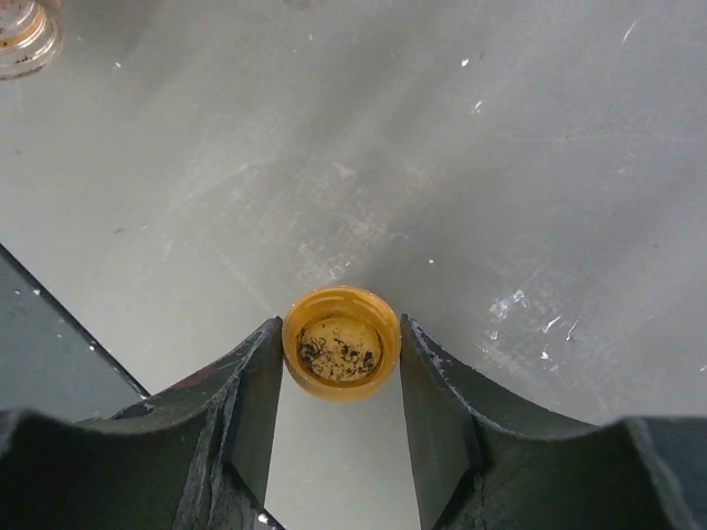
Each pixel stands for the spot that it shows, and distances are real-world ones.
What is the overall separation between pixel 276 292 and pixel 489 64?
118mm

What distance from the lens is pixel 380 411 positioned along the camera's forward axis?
0.176 metres

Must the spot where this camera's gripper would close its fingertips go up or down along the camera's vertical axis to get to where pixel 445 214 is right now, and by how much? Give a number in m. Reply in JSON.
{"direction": "up", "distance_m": 0.040}

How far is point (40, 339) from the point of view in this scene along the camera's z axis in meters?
0.201

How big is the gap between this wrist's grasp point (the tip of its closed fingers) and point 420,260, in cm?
4.2

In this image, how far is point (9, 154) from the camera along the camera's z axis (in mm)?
195

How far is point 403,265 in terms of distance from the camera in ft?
0.551

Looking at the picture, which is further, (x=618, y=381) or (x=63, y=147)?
(x=63, y=147)

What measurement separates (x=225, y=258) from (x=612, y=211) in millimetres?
149

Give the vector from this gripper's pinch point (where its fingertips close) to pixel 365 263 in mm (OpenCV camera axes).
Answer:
(8, -22, 22)

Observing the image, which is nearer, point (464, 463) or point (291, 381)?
point (464, 463)

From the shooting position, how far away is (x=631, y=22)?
14.5 cm

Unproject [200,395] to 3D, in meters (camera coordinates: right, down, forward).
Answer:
(-0.029, 0.024, 0.082)

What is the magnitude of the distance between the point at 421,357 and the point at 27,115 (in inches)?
8.06

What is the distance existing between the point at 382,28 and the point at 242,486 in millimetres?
156

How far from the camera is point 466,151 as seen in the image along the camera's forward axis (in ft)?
0.522

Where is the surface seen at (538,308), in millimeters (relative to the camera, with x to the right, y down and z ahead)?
(69, 15, 160)

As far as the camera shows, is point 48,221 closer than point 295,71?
No

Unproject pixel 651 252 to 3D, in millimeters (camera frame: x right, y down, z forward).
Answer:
(105, -6, 151)

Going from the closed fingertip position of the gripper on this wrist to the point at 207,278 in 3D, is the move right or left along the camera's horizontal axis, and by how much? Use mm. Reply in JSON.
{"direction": "left", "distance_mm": 58}

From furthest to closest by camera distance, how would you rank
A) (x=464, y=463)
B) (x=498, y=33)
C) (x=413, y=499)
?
(x=413, y=499)
(x=498, y=33)
(x=464, y=463)

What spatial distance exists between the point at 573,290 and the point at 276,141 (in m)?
0.126

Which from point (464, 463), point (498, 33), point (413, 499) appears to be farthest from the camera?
point (413, 499)

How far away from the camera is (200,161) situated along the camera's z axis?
179 millimetres

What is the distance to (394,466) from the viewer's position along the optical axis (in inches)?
6.99

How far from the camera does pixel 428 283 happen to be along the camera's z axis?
167 mm

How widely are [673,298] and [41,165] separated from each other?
264mm
